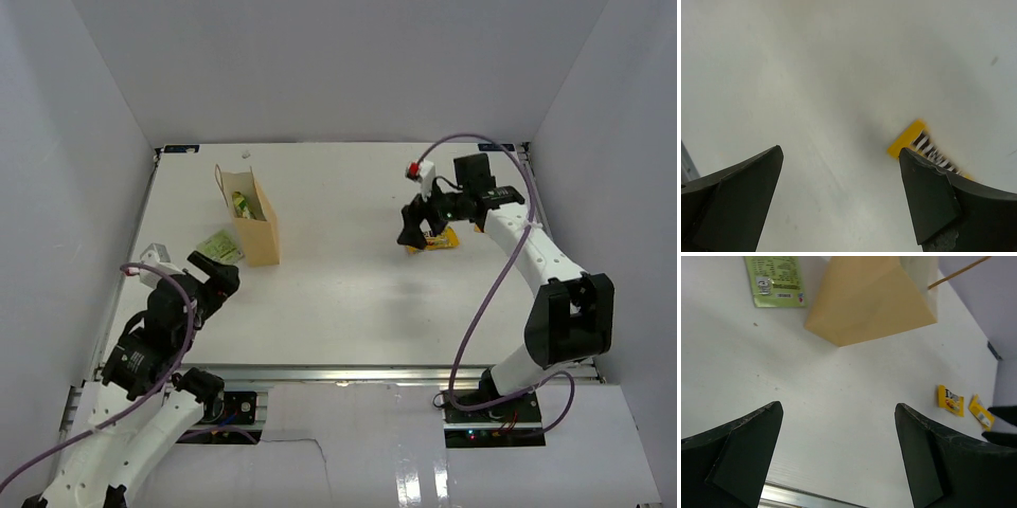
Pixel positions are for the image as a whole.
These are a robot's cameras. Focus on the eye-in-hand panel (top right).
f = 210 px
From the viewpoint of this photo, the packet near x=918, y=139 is 27.6 cm away.
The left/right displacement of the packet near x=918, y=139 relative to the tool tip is 9.9 cm right.
